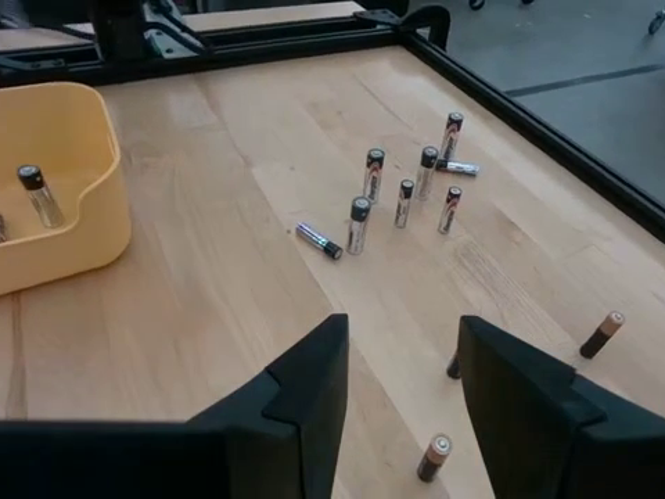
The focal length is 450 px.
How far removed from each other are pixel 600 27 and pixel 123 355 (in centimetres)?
395.5

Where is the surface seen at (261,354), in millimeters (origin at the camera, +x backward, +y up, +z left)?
(-291, -67, 45)

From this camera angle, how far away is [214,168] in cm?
42.4

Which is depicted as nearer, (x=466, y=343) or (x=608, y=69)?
(x=466, y=343)

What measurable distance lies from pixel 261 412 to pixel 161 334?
259 mm

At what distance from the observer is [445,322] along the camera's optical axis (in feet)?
1.028

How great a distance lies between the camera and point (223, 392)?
0.272 meters

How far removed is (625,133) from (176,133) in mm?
2376

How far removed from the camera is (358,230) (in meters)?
0.336

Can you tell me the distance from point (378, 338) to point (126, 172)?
0.273 meters

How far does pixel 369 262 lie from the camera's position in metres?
0.350

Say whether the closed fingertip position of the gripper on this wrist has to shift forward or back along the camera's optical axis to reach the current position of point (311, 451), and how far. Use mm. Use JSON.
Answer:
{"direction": "back", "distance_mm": 43}

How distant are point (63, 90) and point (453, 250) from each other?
0.329 meters

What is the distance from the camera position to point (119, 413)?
0.261 metres

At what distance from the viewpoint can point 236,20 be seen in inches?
25.18

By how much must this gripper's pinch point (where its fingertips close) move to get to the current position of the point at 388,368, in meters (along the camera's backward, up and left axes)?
(-0.179, -0.057, -0.018)

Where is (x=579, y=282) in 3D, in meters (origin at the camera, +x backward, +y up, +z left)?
(-0.343, -0.026, -0.197)

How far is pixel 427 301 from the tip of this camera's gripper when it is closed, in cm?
22.5

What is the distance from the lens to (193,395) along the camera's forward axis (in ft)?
0.884

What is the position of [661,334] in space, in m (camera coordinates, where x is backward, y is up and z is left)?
(-0.311, -0.063, -0.241)

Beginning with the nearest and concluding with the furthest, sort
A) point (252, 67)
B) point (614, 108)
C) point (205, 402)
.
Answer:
point (205, 402) → point (252, 67) → point (614, 108)

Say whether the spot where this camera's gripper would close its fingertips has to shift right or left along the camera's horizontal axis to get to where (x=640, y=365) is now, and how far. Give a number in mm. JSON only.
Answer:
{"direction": "right", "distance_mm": 194}

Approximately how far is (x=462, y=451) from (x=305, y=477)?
22.0 centimetres

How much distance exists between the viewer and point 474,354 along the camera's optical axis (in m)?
0.092

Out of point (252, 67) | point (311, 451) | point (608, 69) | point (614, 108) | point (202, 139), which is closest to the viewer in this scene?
point (311, 451)

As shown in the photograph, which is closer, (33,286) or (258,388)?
(258,388)

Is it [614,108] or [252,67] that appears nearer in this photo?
[252,67]
